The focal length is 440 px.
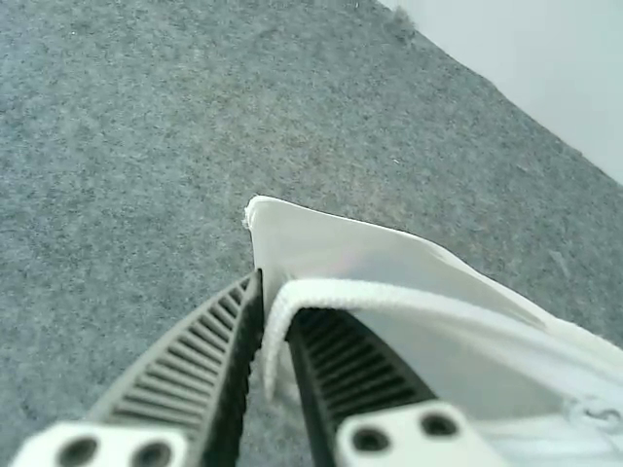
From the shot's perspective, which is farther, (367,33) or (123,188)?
(367,33)

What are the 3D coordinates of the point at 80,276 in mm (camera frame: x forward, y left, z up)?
(253, 132, -23)

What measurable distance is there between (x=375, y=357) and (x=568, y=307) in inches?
11.86

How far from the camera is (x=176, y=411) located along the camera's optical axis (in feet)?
0.273

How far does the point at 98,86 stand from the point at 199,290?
0.534ft

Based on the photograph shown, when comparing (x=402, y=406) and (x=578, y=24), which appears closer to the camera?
(x=402, y=406)

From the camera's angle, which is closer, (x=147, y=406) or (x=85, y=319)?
(x=147, y=406)

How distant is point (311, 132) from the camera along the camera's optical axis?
33.8 cm

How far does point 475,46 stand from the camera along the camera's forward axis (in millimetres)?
410

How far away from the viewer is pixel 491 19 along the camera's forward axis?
389 millimetres

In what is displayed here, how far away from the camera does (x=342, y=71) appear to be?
14.68 inches

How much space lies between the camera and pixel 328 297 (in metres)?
0.114

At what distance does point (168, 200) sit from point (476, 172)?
0.247 metres

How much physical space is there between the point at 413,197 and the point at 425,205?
0.012 meters

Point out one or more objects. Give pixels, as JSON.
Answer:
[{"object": "white pouch", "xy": [389, 263]}]

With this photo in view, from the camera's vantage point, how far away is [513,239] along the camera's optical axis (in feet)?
1.142

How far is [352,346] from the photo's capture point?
10.2cm

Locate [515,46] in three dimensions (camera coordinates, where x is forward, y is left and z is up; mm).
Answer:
(392, -182, 170)
